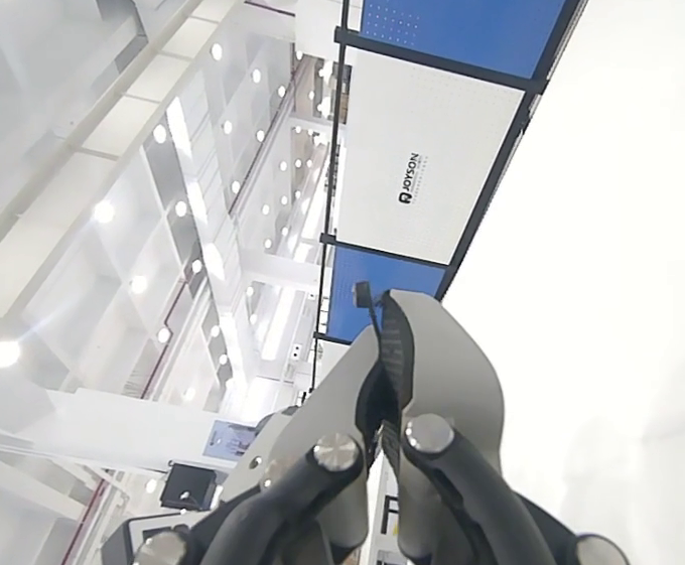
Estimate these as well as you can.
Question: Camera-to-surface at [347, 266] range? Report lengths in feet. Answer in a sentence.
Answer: The distance from the camera to the surface at [347, 266] is 11.1 ft.

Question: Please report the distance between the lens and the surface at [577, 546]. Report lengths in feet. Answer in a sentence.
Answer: In camera coordinates, the surface at [577, 546] has a depth of 0.2 ft.

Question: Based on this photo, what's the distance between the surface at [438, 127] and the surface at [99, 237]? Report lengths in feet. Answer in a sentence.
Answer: The direct distance between the surface at [438, 127] and the surface at [99, 237] works out to 14.6 ft.

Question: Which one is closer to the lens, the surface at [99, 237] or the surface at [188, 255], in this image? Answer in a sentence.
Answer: Comparing the surface at [99, 237] with the surface at [188, 255], the nearer to the camera is the surface at [99, 237].

